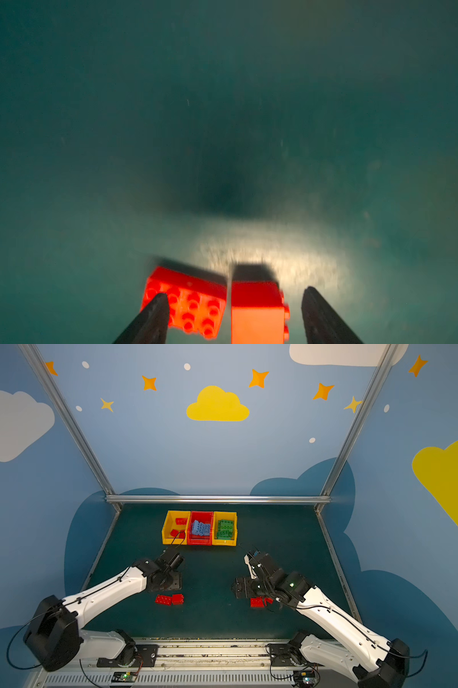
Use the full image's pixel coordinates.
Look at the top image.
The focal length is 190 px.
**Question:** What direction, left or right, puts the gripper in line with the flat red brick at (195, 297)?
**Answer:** Looks like left.

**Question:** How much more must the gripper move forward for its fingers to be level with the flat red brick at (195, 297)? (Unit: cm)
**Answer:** 3.4 cm.

